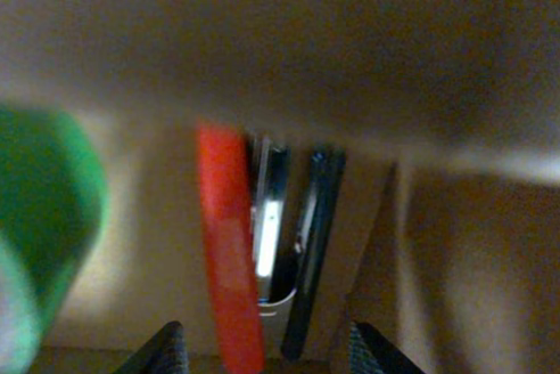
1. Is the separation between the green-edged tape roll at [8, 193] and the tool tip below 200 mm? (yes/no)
yes
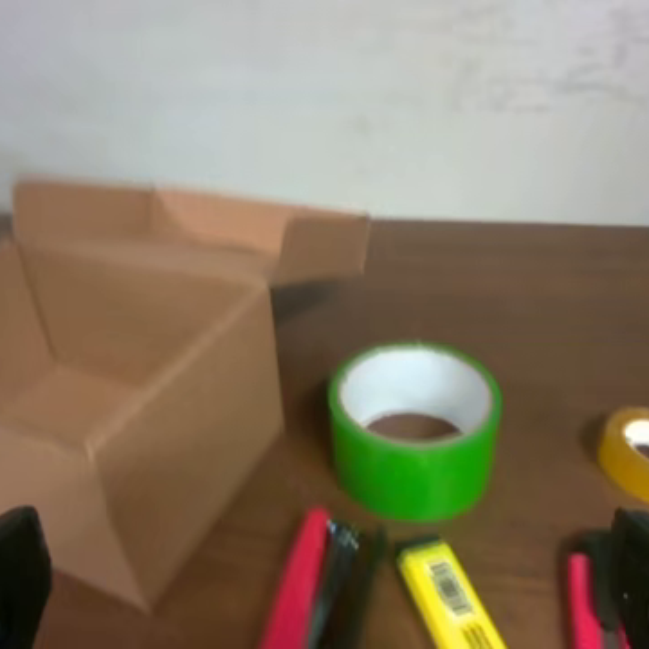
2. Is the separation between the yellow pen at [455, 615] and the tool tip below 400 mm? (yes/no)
yes
